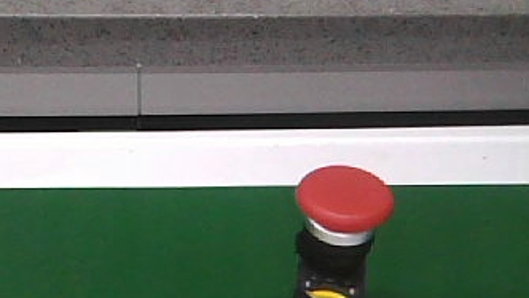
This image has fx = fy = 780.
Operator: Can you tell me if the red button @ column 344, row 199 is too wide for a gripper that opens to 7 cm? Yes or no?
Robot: no
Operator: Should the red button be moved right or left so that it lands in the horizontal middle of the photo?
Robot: left
